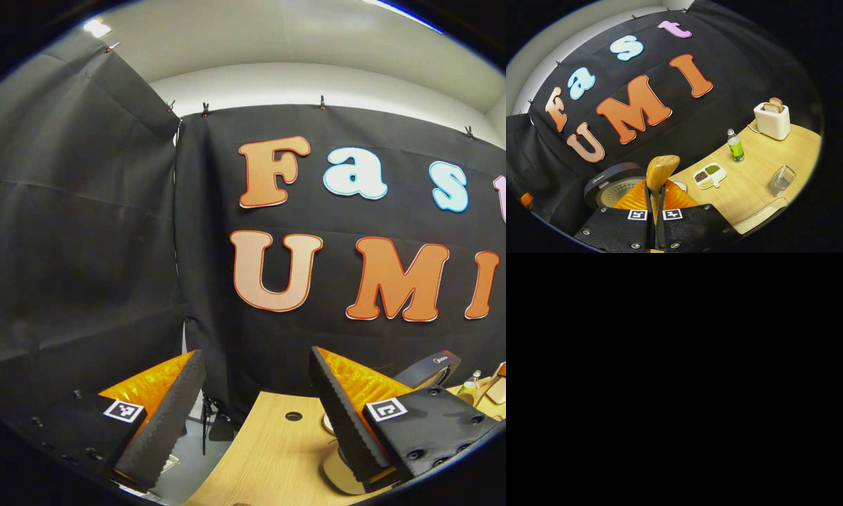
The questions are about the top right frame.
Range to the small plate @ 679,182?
Its depth is about 58.7 cm.
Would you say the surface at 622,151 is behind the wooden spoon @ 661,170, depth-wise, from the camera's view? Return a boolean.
true
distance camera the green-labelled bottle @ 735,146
About 46.5 cm from the camera.
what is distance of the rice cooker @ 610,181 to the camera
18.7 cm or so.
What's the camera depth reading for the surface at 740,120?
Its depth is about 71.5 cm.
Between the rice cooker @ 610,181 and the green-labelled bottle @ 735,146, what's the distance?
Approximately 50.9 cm.
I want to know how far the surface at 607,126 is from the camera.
60.0 cm, roughly.
